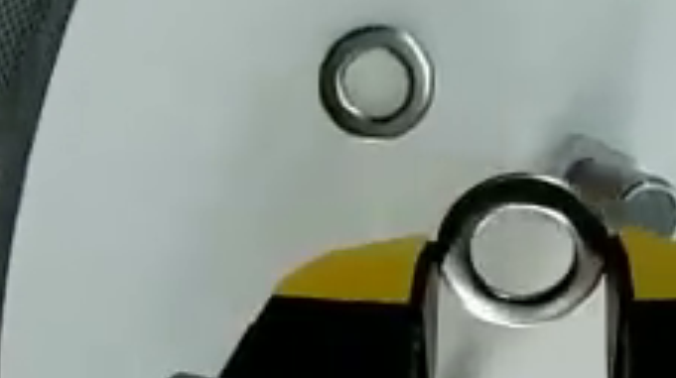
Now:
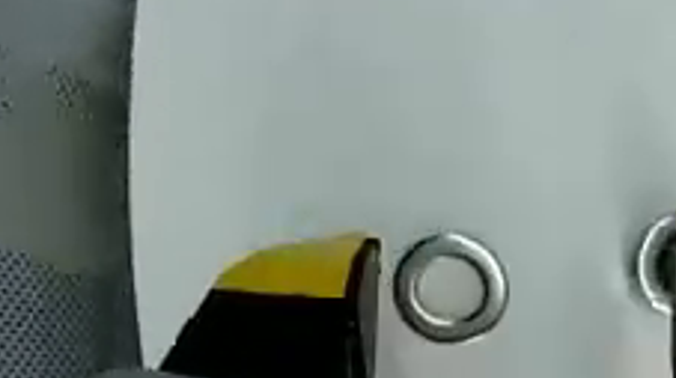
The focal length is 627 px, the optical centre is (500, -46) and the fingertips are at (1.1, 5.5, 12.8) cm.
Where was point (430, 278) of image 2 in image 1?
[363, 63]
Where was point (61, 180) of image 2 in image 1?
out of view
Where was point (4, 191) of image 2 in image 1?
out of view
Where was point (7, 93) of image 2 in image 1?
out of view
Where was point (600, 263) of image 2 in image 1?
[513, 138]
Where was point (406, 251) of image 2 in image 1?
[356, 29]
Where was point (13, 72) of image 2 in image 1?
out of view
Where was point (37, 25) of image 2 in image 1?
out of view
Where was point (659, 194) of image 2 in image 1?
[599, 109]
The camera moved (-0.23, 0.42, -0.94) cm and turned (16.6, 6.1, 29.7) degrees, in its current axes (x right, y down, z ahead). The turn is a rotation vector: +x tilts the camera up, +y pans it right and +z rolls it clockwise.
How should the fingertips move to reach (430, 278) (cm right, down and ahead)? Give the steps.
In image 1: (363, 63)
Lens distortion: too large to triangulate
Depth by eye ≈ 18.3 cm
Right of the camera ≈ -2.3 cm
Down from the camera ≈ 10.5 cm
From the fingertips = (right, down, depth) − fingertips = (-2.3, 10.5, 18.3) − (1.1, 5.5, 12.8) = (-3.4, 5.0, 5.5) cm
Would closing now pinch that exact spot? no
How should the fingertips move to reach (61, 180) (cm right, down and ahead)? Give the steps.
In image 1: out of view, so can't triangulate
Depth by eye ≈ 20.0 cm
Right of the camera ≈ -18.3 cm
Down from the camera ≈ 9.4 cm
From the fingertips = (right, down, depth) − fingertips = (-18.3, 9.4, 20.0) − (1.1, 5.5, 12.8) = (-19.4, 3.9, 7.2) cm
Would closing now pinch that exact spot? no
